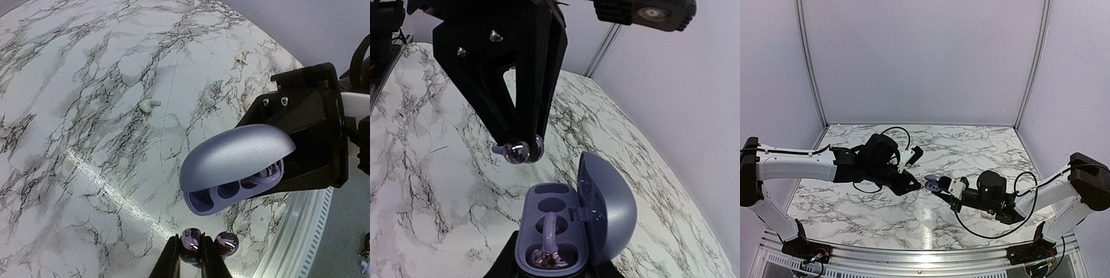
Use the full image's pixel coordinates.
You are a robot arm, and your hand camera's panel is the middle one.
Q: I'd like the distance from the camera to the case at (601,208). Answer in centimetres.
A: Around 6.3 cm.
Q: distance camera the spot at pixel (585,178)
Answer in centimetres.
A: Around 8.5 cm.
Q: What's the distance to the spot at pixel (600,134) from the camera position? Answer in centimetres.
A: Around 47.7 cm.
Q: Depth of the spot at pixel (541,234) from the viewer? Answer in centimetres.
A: Around 7.1 cm.
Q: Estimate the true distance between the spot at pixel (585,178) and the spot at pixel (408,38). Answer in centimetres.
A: Around 65.4 cm.
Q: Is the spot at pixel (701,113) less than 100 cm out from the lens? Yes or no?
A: Yes.
